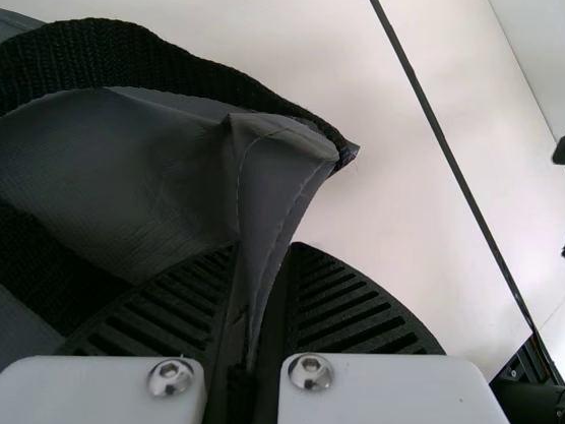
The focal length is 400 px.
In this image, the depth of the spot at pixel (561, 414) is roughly 39 centimeters.
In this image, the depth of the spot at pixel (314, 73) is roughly 48 centimeters.
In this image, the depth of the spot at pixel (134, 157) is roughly 23 centimeters.
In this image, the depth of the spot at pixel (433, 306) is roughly 47 centimeters.
